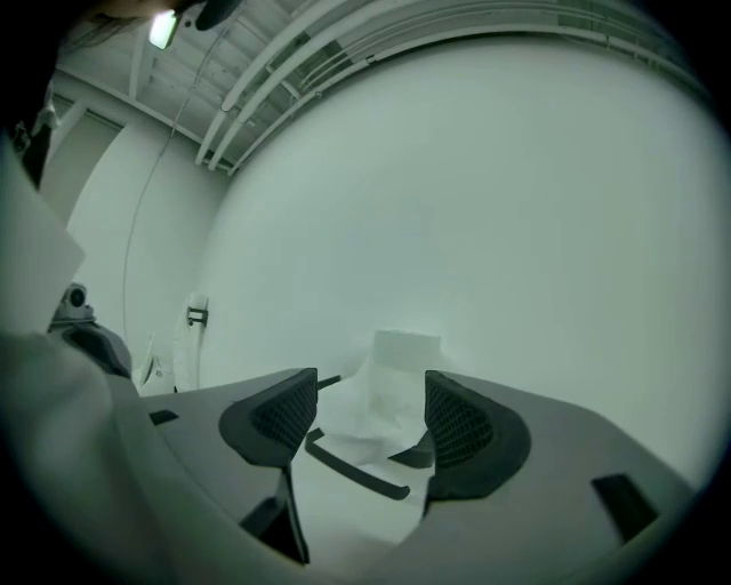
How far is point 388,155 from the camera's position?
13.26 inches

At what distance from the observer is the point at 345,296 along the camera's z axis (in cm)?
30.7

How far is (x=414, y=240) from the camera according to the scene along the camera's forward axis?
26.4 centimetres

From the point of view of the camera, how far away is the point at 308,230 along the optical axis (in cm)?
41.0

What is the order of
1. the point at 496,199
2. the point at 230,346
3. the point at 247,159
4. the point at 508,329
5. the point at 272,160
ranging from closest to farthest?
the point at 508,329 → the point at 496,199 → the point at 230,346 → the point at 272,160 → the point at 247,159

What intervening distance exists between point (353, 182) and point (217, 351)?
2.711 ft

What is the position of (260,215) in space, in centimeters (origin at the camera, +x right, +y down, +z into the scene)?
(-43.4, -31.0, 61.7)

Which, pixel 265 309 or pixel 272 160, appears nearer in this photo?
pixel 265 309

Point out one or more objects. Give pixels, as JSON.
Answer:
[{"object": "toilet paper roll", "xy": [393, 376]}]

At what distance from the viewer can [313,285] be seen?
14.00 inches

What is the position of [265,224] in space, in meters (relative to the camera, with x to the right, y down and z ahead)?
(-0.371, -0.243, 0.563)

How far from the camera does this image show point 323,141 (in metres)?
0.525

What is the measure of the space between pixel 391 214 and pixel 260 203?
68.0cm

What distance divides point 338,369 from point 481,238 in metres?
0.303

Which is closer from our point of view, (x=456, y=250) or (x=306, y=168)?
(x=456, y=250)

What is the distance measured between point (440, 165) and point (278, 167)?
811mm

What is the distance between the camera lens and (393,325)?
0.825 ft

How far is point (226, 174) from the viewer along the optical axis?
1503 millimetres
